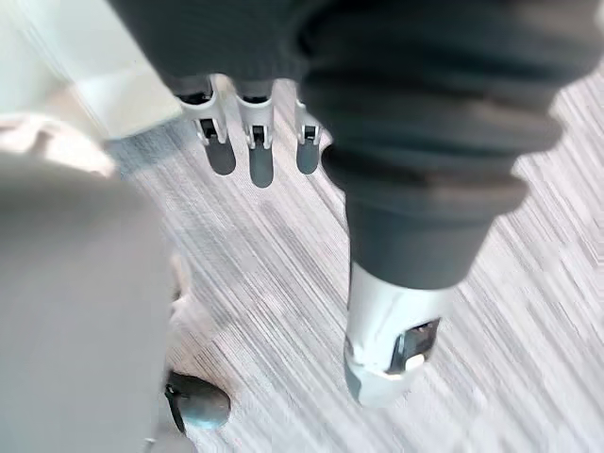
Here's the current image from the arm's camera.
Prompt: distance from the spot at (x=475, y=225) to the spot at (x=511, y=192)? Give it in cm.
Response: 1.0 cm

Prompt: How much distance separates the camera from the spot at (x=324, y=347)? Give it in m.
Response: 0.575 m

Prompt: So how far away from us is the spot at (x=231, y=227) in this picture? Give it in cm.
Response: 54.8 cm

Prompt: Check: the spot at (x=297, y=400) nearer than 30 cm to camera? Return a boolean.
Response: false

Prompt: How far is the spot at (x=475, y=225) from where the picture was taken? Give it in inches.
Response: 2.7 in

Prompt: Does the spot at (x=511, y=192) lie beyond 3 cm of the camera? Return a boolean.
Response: true

